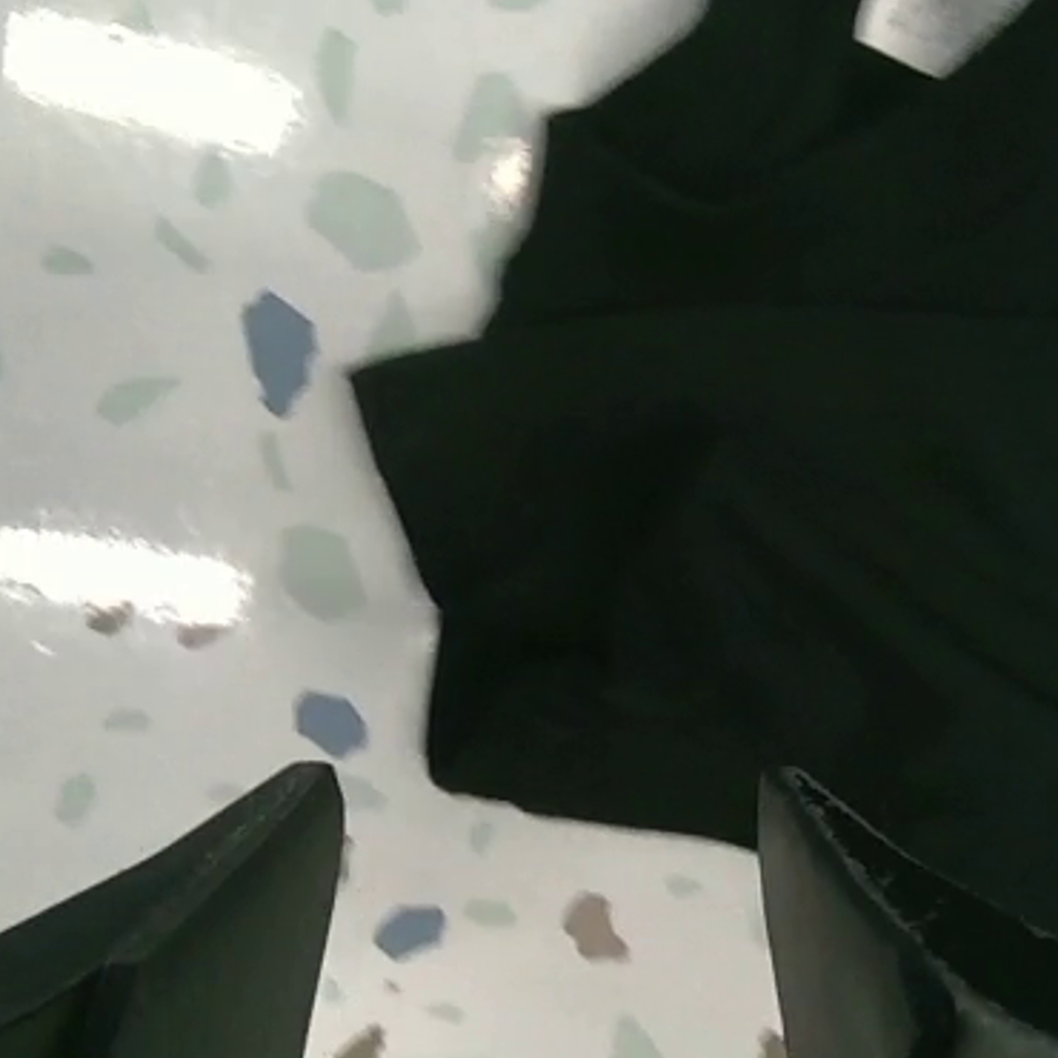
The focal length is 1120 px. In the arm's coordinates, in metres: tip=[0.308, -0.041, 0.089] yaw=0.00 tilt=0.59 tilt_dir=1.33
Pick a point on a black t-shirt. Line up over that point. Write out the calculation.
Black t-shirt: at (993, 444)
Spot straight below the gripper: (500, 627)
Offset right in the picture ≈ 0.102 m
Offset up in the picture ≈ 0.034 m
Picture right, in the arm's axes = (cos(yaw), sin(yaw)) = (cos(0.00), sin(0.00)) = (1.000, 0.000)
Picture up, in the arm's axes = (-sin(yaw), cos(yaw)) = (0.000, 1.000)
Move = offset right × picture right + offset up × picture up = 0.102 × (1.000, 0.000) + 0.034 × (0.000, 1.000) = (0.102, 0.034) m
Goal = tip + move = (0.308, -0.041) + (0.102, 0.034) = (0.410, -0.007) m
Distance to move = √(0.102² + 0.034²) = 0.108 m
Lined up before the move (within 0.02 m)? 0.108 ≥ 0.02, so no
